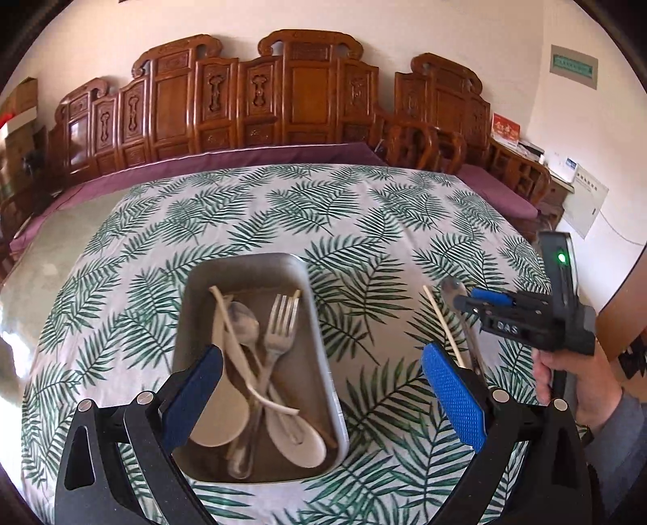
Pixel 231,249 lies at roughly 33.7 cm from the camera.
Compared with pixel 473,357, pixel 458,121 is farther from the lens by 87.3 cm.
Of pixel 289,420 and pixel 123,233, the camera is farther from pixel 123,233.
The camera is separated from pixel 461,153 by 68.9 cm.
The actual distance between pixel 231,249 and pixel 123,233 is close to 25.0 cm.
The straight-line distance between pixel 461,153 and pixel 289,420 is 90.1 cm.
